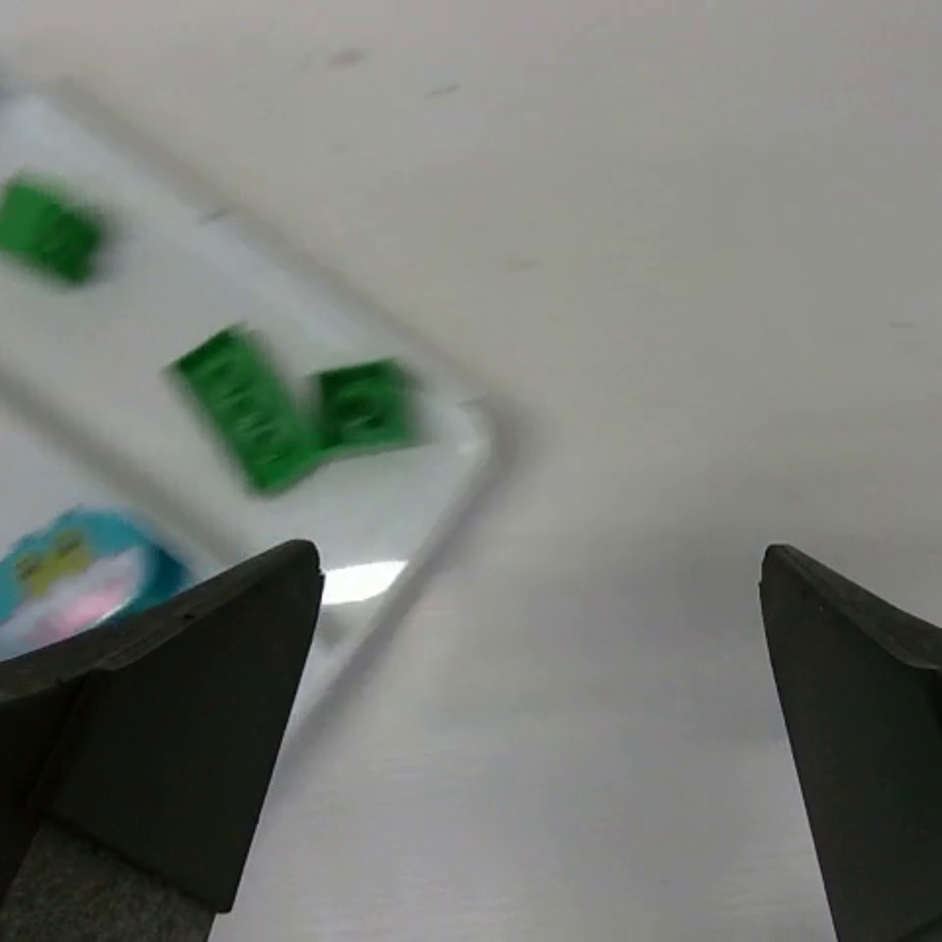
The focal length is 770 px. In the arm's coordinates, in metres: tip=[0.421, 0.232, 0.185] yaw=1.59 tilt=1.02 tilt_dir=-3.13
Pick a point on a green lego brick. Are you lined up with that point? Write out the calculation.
Green lego brick: at (228, 377)
Going straight down, the gripper lands at: (551, 575)
Gap right in the image ≈ -0.128 m
Gap up in the image ≈ 0.075 m
Image right, in the arm's axes = (cos(yaw), sin(yaw)) = (cos(1.59), sin(1.59)) = (-0.019, 1.000)
Image up, in the arm's axes = (-sin(yaw), cos(yaw)) = (-1.000, -0.019)
Move = gap right × image right + gap up × image up = -0.128 × (-0.019, 1.000) + 0.075 × (-1.000, -0.019) = (-0.073, -0.129) m
Goal = tip + move = (0.421, 0.232) + (-0.073, -0.129) = (0.348, 0.103) m
Distance to move = √((-0.073)² + (-0.129)²) = 0.148 m
Lined up (within 0.02 m)? 0.148 ≥ 0.02, so no
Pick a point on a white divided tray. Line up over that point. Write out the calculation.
White divided tray: at (53, 411)
Going straight down, the gripper lands at: (551, 575)
Gap right in the image ≈ -0.200 m
Gap up in the image ≈ 0.064 m
Image right, in the arm's axes = (cos(yaw), sin(yaw)) = (cos(1.59), sin(1.59)) = (-0.019, 1.000)
Image up, in the arm's axes = (-sin(yaw), cos(yaw)) = (-1.000, -0.019)
Move = gap right × image right + gap up × image up = -0.200 × (-0.019, 1.000) + 0.064 × (-1.000, -0.019) = (-0.060, -0.201) m
Goal = tip + move = (0.421, 0.232) + (-0.060, -0.201) = (0.361, 0.031) m
Distance to move = √((-0.060)² + (-0.201)²) = 0.210 m
Lined up before the move (within 0.02 m)? 0.210 ≥ 0.02, so no
